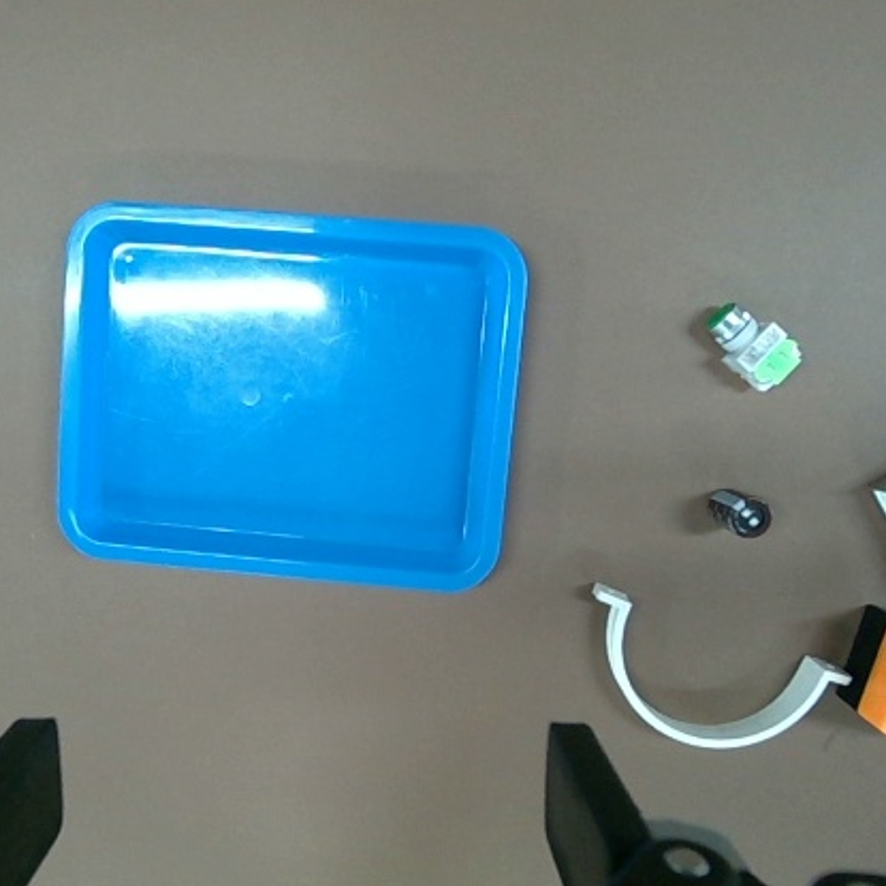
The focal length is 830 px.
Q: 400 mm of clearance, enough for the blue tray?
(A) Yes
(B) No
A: (A) Yes
